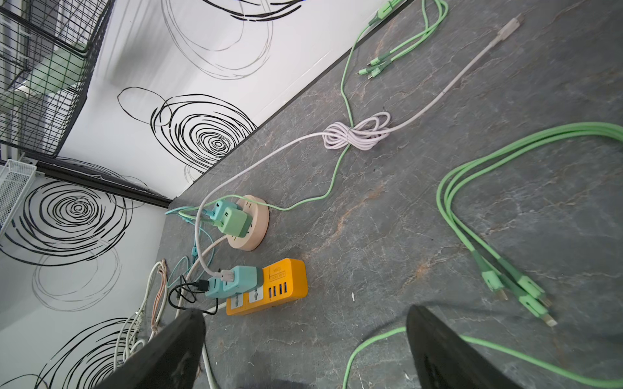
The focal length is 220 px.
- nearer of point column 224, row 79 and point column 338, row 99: Point column 338, row 99
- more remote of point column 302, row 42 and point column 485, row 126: Point column 302, row 42
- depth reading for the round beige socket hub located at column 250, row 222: 15.7 in
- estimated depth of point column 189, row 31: 16.3 in
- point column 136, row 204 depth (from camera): 33.3 in
